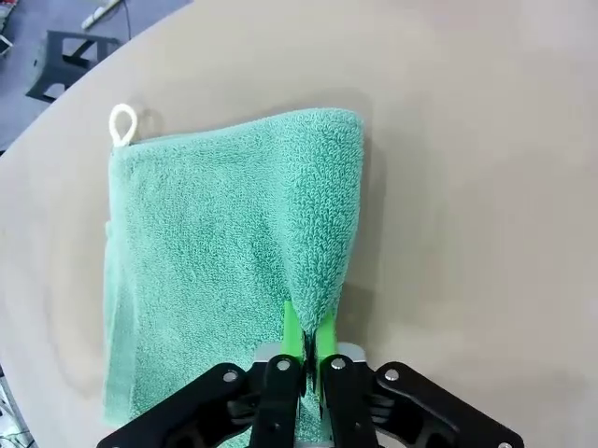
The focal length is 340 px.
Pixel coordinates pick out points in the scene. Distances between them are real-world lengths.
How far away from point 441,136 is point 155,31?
19.6cm

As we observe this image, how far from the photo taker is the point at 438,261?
14.6cm

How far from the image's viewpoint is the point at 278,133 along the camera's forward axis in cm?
14.2

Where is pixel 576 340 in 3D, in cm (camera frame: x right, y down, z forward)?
(13.9, 5.4, 12.2)

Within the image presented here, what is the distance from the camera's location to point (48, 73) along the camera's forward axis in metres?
1.031

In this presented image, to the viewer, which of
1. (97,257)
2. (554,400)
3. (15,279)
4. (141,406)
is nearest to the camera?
(554,400)

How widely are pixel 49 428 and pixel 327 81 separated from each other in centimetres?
64.7

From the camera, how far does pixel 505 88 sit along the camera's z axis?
12.3 cm

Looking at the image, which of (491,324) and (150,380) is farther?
(150,380)

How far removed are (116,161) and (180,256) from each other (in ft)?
0.245

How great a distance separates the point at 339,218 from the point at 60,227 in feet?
0.864

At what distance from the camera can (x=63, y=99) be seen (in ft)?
0.775

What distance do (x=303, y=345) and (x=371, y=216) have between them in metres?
0.068

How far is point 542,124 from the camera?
0.119 m

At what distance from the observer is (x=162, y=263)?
17.4 centimetres

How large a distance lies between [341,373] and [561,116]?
14.5cm

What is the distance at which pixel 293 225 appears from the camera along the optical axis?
135 mm

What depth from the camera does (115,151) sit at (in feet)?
0.607

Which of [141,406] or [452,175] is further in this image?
[141,406]

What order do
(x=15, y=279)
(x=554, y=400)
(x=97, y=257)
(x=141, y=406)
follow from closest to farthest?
(x=554, y=400) → (x=141, y=406) → (x=97, y=257) → (x=15, y=279)

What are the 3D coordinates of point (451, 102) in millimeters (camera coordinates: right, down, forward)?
(68, -59, 134)

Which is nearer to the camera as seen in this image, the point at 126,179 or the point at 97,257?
the point at 126,179

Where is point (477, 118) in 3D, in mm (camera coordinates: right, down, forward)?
(79, -51, 130)
